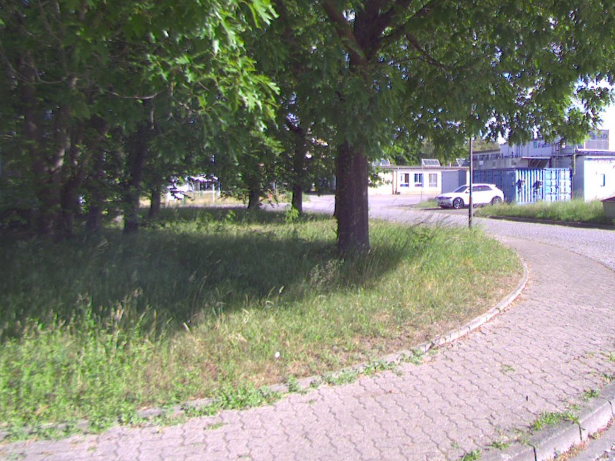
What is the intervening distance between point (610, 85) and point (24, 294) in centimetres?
778

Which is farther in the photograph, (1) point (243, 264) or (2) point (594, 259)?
(2) point (594, 259)

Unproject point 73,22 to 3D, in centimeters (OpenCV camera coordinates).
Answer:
(-124, -108, 334)

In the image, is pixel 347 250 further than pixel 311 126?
Yes

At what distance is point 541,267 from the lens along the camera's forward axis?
988 cm

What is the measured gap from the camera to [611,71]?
24.4ft

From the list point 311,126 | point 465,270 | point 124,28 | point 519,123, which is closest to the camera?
point 124,28

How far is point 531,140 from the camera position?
787cm

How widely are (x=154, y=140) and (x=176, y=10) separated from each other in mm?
1658

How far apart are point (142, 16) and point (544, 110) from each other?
6.46 m

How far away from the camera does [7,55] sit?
9.29m

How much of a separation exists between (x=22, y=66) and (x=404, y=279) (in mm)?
7492

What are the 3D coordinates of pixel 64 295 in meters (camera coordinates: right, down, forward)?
(-2.48, 0.64, 6.71)

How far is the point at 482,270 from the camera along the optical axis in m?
8.86

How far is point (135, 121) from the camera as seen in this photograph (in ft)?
15.1

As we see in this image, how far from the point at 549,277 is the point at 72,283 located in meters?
6.55

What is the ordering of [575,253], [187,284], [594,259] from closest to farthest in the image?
[187,284] → [594,259] → [575,253]

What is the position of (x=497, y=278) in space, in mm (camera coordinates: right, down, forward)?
(2629, 650, 8149)

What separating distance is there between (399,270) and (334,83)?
3.28 meters

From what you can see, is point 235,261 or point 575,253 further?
point 575,253

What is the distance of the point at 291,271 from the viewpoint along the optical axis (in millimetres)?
7020

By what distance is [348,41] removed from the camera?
177 inches

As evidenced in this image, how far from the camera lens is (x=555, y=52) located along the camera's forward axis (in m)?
7.57
